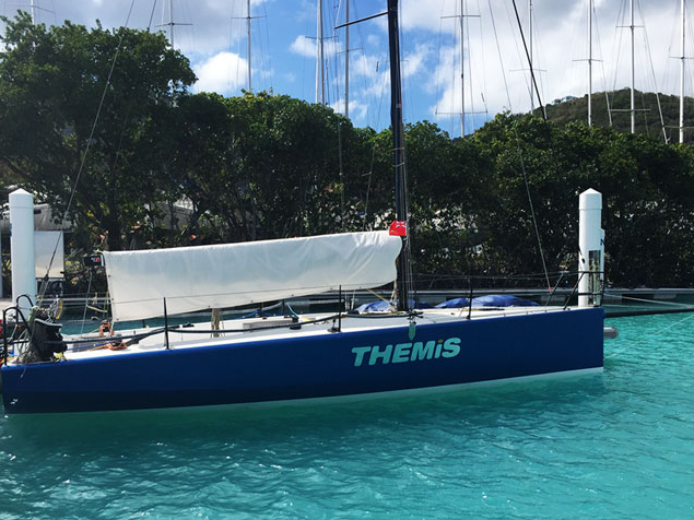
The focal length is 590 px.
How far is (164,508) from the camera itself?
20.1 feet

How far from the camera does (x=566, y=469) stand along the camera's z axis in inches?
271

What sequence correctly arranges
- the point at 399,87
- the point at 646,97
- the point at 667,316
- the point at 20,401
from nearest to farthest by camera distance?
1. the point at 20,401
2. the point at 399,87
3. the point at 667,316
4. the point at 646,97

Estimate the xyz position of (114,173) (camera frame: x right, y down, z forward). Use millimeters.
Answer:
(-7753, -2894, 19647)

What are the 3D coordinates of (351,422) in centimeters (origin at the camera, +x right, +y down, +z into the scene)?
(6, 238, 865)

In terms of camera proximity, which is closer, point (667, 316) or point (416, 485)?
point (416, 485)

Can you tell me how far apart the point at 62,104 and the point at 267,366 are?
13866 millimetres

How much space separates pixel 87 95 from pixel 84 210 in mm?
4142

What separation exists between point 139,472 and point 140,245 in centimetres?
1554

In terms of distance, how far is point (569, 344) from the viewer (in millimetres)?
10473

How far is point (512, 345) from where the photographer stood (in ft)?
32.6

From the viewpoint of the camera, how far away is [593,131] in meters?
25.0

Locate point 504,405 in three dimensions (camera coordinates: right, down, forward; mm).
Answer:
(2480, 2298, 9274)

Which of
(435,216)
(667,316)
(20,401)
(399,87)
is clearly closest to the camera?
(20,401)

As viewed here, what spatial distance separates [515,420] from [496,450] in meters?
1.27

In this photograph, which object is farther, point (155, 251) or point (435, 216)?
point (435, 216)

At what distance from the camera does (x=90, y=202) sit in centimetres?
2002

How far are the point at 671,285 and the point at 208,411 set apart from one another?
958 inches

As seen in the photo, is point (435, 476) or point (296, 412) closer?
point (435, 476)

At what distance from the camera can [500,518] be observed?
5793mm

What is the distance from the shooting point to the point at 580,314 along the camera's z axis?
10379mm

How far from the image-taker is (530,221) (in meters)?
24.6

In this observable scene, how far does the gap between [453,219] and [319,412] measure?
54.3 feet
